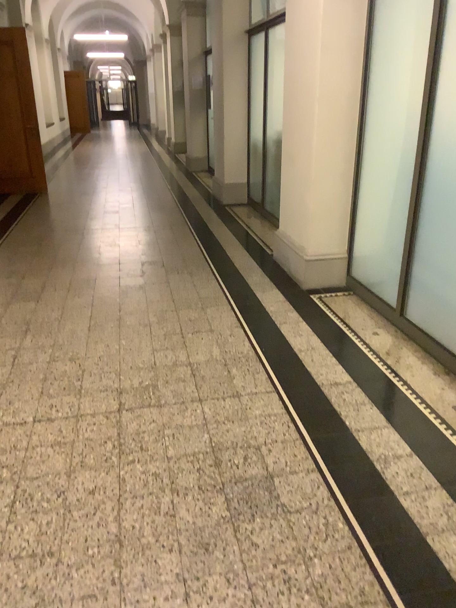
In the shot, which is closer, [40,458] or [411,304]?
[40,458]

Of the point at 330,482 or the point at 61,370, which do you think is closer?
the point at 330,482

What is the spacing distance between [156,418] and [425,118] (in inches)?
87.3

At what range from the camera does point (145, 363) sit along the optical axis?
2.95 meters

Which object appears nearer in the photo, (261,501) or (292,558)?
(292,558)

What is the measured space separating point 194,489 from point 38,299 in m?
2.45

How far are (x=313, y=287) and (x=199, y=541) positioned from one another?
256cm

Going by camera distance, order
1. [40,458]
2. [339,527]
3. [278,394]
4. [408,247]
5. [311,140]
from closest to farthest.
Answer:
[339,527]
[40,458]
[278,394]
[408,247]
[311,140]

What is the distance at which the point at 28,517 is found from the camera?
1.88 meters

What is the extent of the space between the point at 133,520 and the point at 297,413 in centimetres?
95

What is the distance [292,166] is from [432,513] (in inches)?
108

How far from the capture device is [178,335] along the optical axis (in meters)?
3.29

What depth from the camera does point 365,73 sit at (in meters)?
3.58

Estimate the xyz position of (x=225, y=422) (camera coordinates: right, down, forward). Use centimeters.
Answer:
(-2, 58, 242)

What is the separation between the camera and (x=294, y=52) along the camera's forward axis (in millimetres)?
3508

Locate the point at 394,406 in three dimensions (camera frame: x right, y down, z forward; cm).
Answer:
(83, 52, 253)

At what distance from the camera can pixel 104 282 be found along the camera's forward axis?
13.8ft

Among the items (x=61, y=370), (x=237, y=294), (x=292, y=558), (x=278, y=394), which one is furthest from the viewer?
(x=237, y=294)

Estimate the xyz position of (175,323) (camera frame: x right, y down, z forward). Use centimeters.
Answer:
(-36, 14, 346)

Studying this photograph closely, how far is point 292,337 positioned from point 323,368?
16.4 inches

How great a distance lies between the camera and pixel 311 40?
11.2 feet

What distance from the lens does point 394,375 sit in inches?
110

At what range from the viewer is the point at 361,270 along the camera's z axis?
3.88 metres
